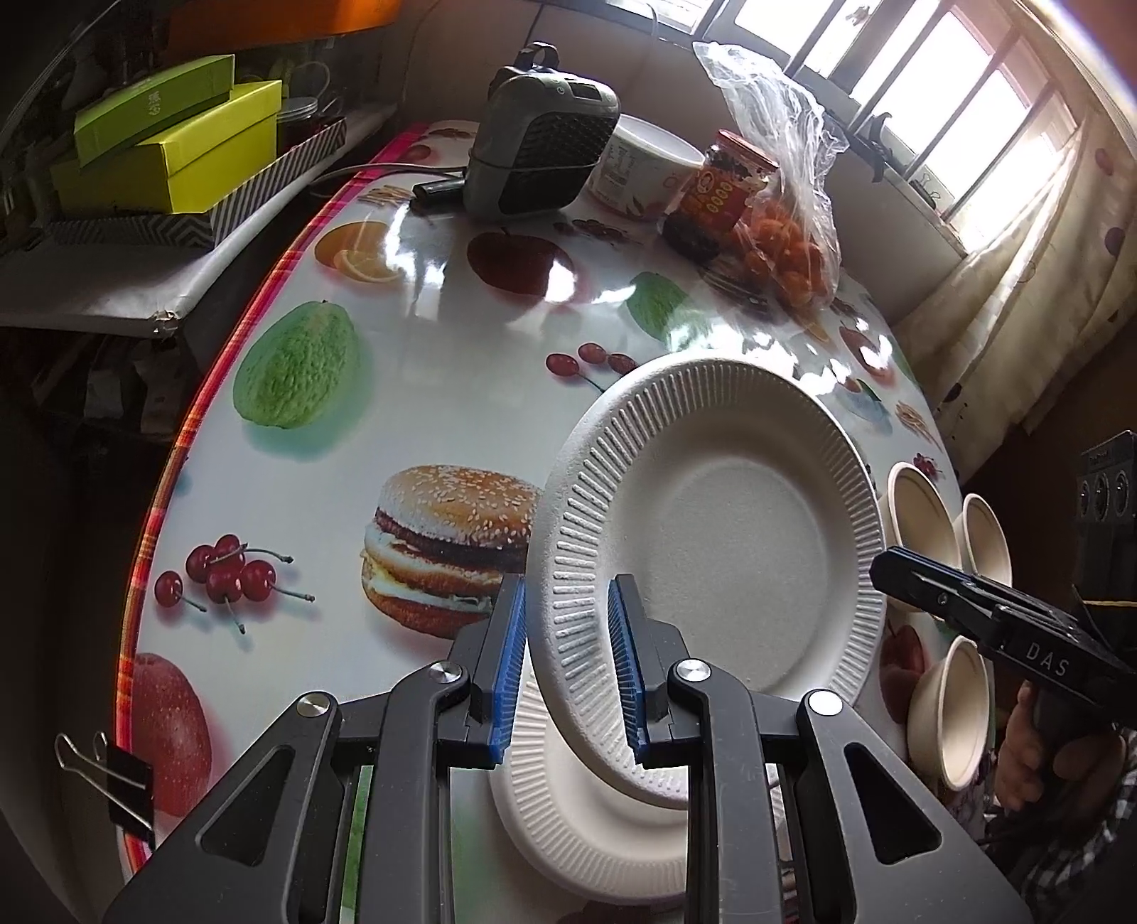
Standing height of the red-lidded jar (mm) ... 123
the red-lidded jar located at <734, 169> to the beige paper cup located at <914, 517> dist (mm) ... 344
